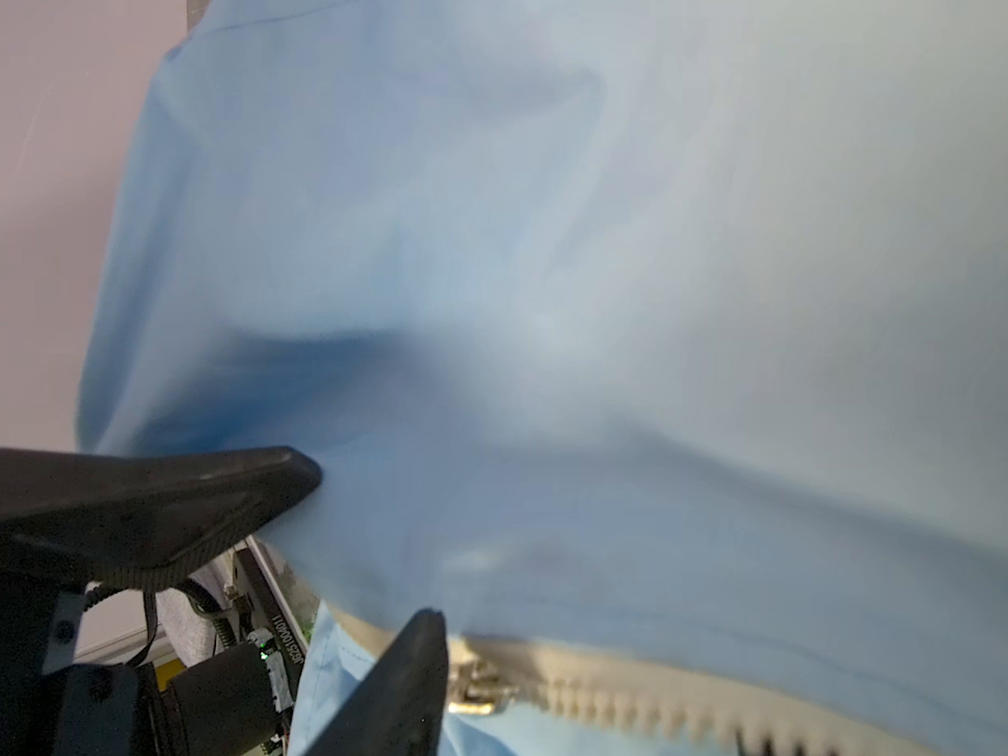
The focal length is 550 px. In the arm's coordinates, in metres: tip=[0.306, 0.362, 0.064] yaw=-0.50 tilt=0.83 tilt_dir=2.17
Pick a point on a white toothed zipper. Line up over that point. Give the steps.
White toothed zipper: pixel (581, 685)
Going straight down, the gripper lands at: (580, 641)
Gap right in the image ≈ 0.002 m
Gap up in the image ≈ -0.004 m
Image right, in the arm's axes = (cos(yaw), sin(yaw)) = (cos(-0.50), sin(-0.50)) = (0.878, -0.479)
Image up, in the arm's axes = (-sin(yaw), cos(yaw)) = (0.479, 0.878)
Move = gap right × image right + gap up × image up = 0.002 × (0.878, -0.479) + (-0.004) × (0.479, 0.878) = (0.000, -0.004) m
Target = tip + move = (0.306, 0.362) + (0.000, -0.004) = (0.306, 0.358) m
Length of the move = √(0.000² + (-0.004)²) = 0.004 m
Lined up to begin with (within 0.02 m)? 0.004 < 0.02, so yes
